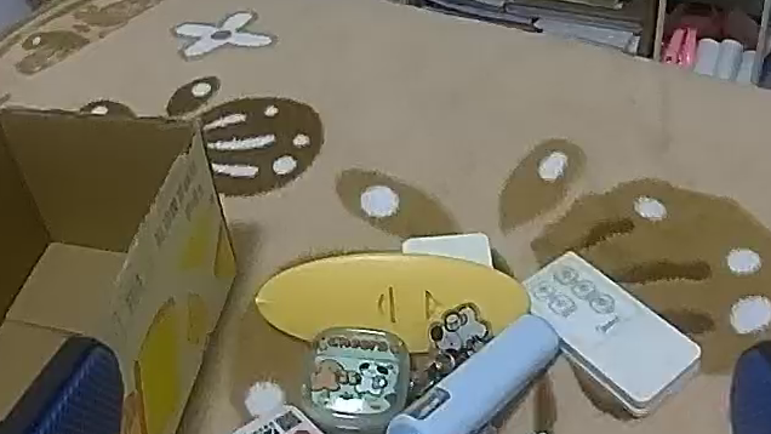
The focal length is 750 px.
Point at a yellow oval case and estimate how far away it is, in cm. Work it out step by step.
Position in the image: (399, 292)
Opposite edges: (263, 285), (520, 315)
Size in the image = √((520 − 263)² + (315 − 285)²) = 259 px
Actual size ≈ 14.0 cm
Distance from the camera = focal length × actual size ÷ size in the image = 750 × 14.0 ÷ 259 = 40.5 cm
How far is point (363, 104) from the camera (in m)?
0.582
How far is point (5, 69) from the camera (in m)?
0.675
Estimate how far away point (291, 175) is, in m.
0.508
